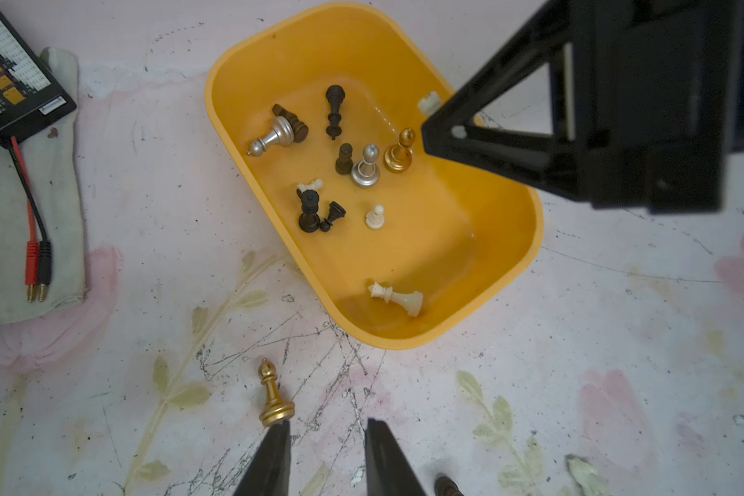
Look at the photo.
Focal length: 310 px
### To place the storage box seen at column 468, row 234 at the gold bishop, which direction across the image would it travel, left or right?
Left

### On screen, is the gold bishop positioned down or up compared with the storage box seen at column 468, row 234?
Down

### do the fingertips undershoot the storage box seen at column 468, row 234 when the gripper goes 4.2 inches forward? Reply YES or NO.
YES

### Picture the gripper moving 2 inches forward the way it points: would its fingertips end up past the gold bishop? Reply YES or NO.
NO

